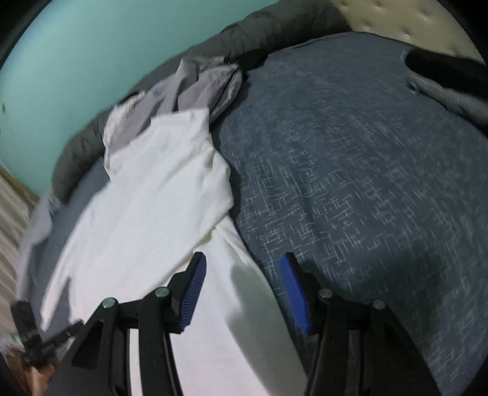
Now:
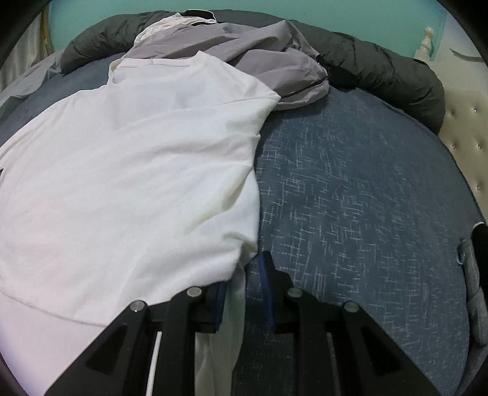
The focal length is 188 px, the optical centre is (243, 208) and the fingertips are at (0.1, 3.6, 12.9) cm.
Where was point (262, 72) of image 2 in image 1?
[195, 102]
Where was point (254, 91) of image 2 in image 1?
[194, 116]
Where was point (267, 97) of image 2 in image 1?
[202, 113]
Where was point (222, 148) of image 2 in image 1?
[195, 153]
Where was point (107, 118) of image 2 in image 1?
[126, 191]
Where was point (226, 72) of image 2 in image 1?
[175, 118]
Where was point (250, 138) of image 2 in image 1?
[205, 138]
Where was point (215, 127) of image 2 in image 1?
[185, 146]
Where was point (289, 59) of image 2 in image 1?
[202, 83]
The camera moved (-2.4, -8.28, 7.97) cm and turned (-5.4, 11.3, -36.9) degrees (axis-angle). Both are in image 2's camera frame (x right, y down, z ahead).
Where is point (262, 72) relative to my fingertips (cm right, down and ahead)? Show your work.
Match in image 1: (195, 102)
Lens distortion: large, but it mostly cancels out here
Without the rotation = (195, 102) rotated by (5.4, -11.3, 36.9) degrees = (241, 53)
Parallax in x = 241 - 262 = -21 px
Pixels from centre = 241 - 243 = -2 px
Depth = (focal length × move right - pixels from centre × move ahead) / parallax = (188 × (-2.4) - (-2) × 7.97) / (-21) = (-451.2 - (-15.94)) / (-21) = -435.26 / (-21) = 20.7 cm
Right of the camera ≈ 2.7 cm
Down from the camera ≈ -18.7 cm
Offset = (right, down, depth) - fingertips = (2.7, -18.7, 20.7) - (0.1, 3.6, 12.9) = (2.6, -22.3, 7.8) cm
If I closed now, would that point be between the fingertips? no
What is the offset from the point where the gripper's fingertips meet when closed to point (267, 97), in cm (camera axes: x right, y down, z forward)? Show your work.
Match in image 1: (202, 113)
Lens distortion: too large to triangulate
Depth ≈ 18.2 cm
Right of the camera ≈ 2.7 cm
Down from the camera ≈ -12.4 cm
Offset = (right, down, depth) - fingertips = (2.7, -12.4, 18.2) - (0.1, 3.6, 12.9) = (2.6, -16.0, 5.3) cm
If I closed now, would that point be between the fingertips? no
